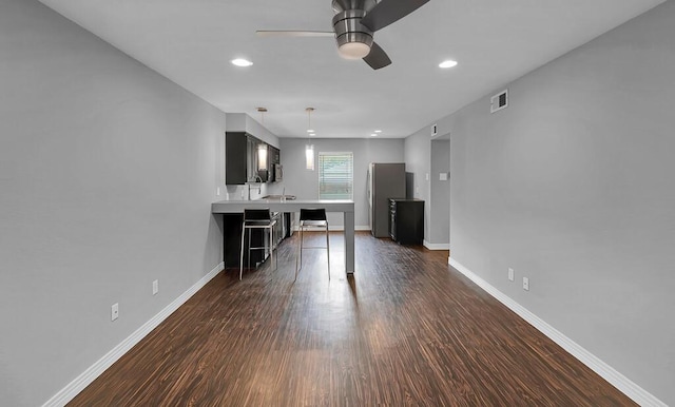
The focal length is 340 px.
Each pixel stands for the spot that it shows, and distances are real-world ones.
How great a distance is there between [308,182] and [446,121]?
426 cm

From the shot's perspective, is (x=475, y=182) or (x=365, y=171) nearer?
(x=475, y=182)

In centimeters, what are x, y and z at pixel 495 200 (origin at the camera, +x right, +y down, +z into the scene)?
(181, -3, 393)

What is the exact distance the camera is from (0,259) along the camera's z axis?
1693mm

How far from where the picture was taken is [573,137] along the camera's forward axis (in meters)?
2.68

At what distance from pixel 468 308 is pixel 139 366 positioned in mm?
3029

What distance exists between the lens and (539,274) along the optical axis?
3113 millimetres

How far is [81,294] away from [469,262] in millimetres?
4294

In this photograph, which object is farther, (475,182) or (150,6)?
(475,182)

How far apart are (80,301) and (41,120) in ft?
3.77

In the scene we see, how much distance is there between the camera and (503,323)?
127 inches

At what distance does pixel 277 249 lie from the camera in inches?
259

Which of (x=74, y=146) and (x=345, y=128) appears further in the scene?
(x=345, y=128)

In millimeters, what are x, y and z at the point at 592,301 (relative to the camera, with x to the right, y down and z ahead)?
(1865, 715, 2506)

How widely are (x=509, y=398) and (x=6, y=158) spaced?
3110 millimetres

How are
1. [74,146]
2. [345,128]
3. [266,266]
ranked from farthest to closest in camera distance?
1. [345,128]
2. [266,266]
3. [74,146]

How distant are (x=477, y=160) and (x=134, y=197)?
384 cm

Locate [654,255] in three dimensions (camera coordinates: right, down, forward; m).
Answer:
(1.89, 0.31, 2.04)

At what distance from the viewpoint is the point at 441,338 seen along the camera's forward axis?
114 inches

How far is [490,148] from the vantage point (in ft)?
13.1

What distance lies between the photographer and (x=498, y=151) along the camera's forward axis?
383cm

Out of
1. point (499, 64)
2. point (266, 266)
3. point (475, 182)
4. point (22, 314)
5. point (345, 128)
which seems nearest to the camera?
point (22, 314)

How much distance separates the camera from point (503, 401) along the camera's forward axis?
6.81 feet
